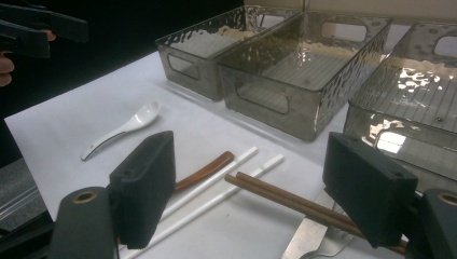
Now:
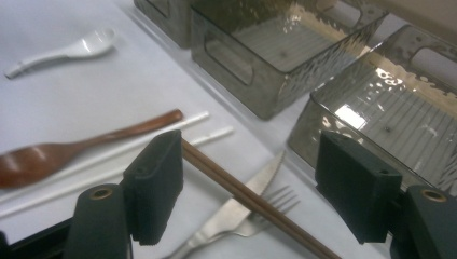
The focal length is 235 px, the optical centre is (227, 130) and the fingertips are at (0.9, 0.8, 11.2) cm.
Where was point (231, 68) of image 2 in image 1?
[265, 104]
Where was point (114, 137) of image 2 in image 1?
[181, 187]
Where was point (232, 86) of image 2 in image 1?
[270, 119]
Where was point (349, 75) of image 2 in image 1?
[378, 80]
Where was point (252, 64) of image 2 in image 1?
[285, 93]
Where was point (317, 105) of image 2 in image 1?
[359, 109]
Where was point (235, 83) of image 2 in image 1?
[272, 116]
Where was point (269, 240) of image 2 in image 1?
[357, 255]
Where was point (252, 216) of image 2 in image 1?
[332, 233]
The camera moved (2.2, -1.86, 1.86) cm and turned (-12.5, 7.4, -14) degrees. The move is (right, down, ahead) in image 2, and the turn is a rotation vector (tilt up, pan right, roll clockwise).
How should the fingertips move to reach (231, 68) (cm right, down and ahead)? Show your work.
In image 1: (265, 104)
Lens distortion: small, but there's too little parallax to triangulate reliably
Depth ≈ 27.8 cm
Right of the camera = (x - centre x) * depth / focal length = (231 - 227) * 27.8 / 235 = 0.5 cm
Down from the camera = (y - centre y) * depth / focal length = (68 - 130) * 27.8 / 235 = -7.3 cm
Offset = (right, down, depth) - fingertips = (0.5, -7.3, 27.8) - (0.9, 0.8, 11.2) = (-0.4, -8.1, 16.6) cm
Between the fingers? no
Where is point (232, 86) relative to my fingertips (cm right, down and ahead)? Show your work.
In image 1: (270, 119)
Lens distortion: small
Without the rotation = (270, 119) rotated by (12.5, -7.4, 14) degrees = (248, 75)
Shift in x = 248 - 232 = 16 px
Pixels from centre = 248 - 227 = 21 px
Depth = (focal length * move right - pixels from centre * move ahead) / shift = (235 * 2.2 - 21 * 1.86) / 16 = (517 - 39.06) / 16 = 477.94 / 16 = 29.9 cm
Right of the camera = (x - centre x) * depth / focal length = (232 - 227) * 29.9 / 235 = 0.6 cm
Down from the camera = (y - centre y) * depth / focal length = (86 - 130) * 29.9 / 235 = -5.6 cm
Offset = (right, down, depth) - fingertips = (0.6, -5.6, 29.9) - (0.9, 0.8, 11.2) = (-0.3, -6.4, 18.7) cm
Between the fingers? no
